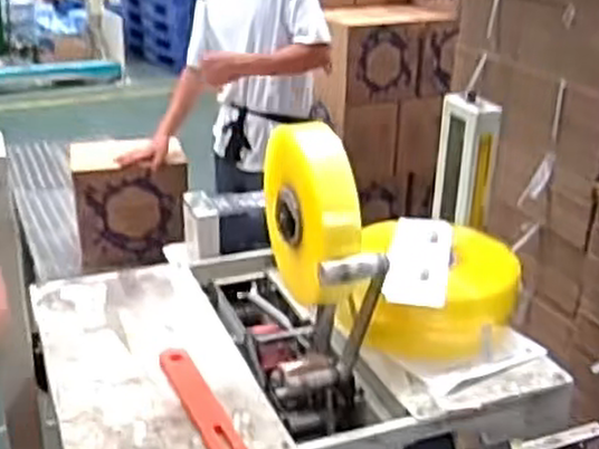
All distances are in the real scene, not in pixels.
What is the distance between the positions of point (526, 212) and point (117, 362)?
1.032m

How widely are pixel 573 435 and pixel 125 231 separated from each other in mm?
1775

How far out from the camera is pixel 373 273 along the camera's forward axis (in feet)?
3.123

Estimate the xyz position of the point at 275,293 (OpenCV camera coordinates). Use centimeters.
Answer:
(-4.2, 12.2, 143.4)

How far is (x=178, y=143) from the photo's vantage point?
2.669 meters

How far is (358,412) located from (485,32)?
1133mm

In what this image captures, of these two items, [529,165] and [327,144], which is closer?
[327,144]

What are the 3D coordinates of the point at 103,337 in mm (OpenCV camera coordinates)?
(-292, 169, 1205)

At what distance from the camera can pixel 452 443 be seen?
1085 mm

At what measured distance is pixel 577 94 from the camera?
164.7cm

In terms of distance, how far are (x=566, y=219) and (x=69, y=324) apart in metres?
1.059

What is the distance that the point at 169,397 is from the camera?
1.075 metres

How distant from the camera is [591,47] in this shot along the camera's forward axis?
1.581 metres

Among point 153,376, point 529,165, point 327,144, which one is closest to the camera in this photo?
point 327,144

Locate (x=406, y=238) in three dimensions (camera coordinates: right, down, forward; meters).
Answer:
(0.173, 0.022, 1.295)

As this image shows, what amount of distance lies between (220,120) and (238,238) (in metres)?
1.110

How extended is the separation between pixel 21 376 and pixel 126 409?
0.225 meters

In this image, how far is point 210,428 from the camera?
1.006 metres

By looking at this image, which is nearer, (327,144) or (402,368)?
(327,144)

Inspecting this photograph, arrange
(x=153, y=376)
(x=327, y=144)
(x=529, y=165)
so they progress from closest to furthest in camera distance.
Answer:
(x=327, y=144), (x=153, y=376), (x=529, y=165)

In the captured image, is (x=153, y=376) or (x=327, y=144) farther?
(x=153, y=376)

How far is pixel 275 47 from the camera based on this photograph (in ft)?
7.620

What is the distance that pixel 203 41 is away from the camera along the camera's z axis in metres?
2.584
